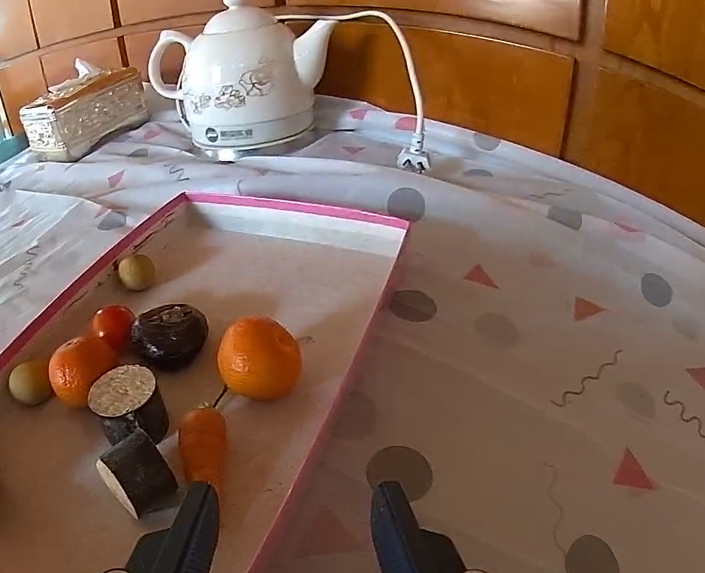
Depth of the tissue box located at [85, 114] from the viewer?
55.9 cm
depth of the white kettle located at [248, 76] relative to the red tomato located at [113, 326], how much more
20.7 cm
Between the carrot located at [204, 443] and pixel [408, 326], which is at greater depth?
Pixel [408, 326]
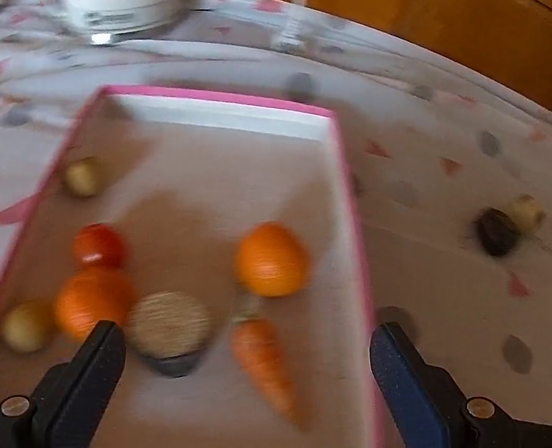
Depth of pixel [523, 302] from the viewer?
26.8 cm
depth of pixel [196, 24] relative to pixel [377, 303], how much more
20.7 cm
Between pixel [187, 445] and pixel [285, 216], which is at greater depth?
Pixel [285, 216]
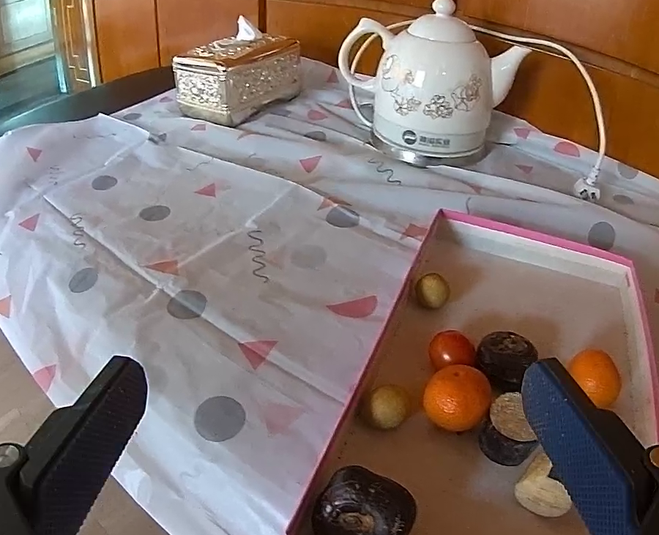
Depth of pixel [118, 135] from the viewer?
56.4 cm
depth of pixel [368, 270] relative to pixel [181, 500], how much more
13.5 cm
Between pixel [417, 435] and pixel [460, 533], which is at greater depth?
Pixel [417, 435]
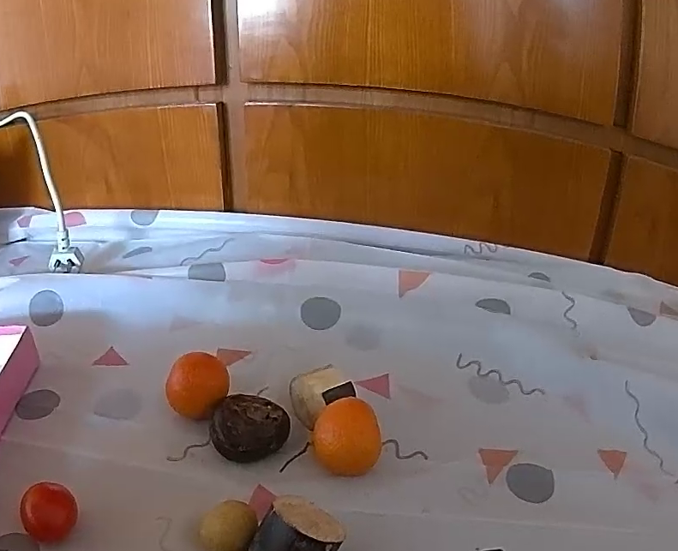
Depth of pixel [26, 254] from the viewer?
50.6 cm
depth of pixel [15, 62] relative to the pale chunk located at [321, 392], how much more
19.9 cm
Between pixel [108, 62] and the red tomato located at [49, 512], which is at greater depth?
Pixel [108, 62]
